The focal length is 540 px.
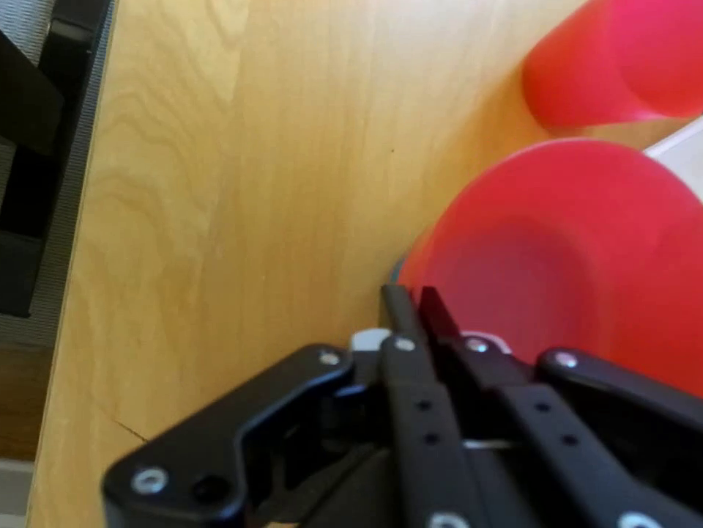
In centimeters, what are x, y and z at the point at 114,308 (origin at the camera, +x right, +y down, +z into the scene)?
(-12.7, 2.4, 27.9)

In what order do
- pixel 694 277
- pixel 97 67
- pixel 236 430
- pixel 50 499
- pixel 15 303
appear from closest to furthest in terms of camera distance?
pixel 236 430
pixel 694 277
pixel 50 499
pixel 15 303
pixel 97 67

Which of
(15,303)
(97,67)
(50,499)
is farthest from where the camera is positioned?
(97,67)

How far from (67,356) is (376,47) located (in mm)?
241

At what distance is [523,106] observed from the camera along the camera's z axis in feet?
1.102

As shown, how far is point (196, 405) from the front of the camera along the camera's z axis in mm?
294

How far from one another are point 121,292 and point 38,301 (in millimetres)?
845

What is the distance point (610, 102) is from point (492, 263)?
12.5cm

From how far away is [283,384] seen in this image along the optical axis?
10.9 cm

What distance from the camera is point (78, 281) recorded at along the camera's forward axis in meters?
0.274

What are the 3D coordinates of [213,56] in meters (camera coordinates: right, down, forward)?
(-0.075, -0.112, 0.285)

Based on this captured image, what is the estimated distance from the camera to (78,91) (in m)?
0.866

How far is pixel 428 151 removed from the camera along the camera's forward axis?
1.054ft

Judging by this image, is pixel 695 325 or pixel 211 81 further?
pixel 211 81

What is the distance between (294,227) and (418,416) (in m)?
0.217

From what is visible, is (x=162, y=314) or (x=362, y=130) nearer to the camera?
(x=162, y=314)

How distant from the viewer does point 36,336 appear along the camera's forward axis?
0.983m

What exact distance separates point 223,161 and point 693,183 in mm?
277

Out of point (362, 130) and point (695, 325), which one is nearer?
point (695, 325)

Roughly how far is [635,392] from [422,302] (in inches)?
2.34

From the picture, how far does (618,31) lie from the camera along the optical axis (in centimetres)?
26.2

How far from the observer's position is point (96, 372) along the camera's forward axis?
278 millimetres

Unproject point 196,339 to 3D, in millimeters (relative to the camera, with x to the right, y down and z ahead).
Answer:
(-86, 42, 292)
